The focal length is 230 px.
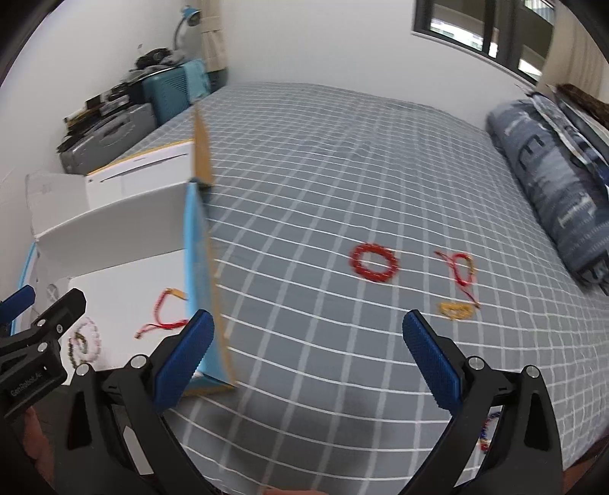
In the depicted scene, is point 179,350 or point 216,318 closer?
point 179,350

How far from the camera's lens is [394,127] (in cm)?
76.5

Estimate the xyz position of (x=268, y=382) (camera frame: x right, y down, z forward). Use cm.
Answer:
(-4.7, 15.0, 22.7)

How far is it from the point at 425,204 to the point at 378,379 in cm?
39.0

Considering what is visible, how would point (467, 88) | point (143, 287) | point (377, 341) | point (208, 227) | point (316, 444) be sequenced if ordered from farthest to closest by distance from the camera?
point (467, 88) > point (208, 227) > point (143, 287) > point (377, 341) > point (316, 444)

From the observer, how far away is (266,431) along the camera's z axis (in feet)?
0.605

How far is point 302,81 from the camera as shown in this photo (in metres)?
0.976

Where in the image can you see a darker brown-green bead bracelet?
(76,348)

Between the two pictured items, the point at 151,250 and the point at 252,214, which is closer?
the point at 151,250

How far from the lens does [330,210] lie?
1.401ft

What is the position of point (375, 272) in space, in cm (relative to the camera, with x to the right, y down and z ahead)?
(9.3, 3.4, 32.6)

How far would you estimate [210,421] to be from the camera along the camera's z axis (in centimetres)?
18.5

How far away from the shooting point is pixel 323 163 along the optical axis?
556 mm

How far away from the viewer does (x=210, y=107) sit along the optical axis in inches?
32.99

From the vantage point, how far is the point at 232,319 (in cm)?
27.7

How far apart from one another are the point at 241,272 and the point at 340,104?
0.860 metres

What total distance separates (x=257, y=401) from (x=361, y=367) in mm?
124

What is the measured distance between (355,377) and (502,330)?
0.256 metres
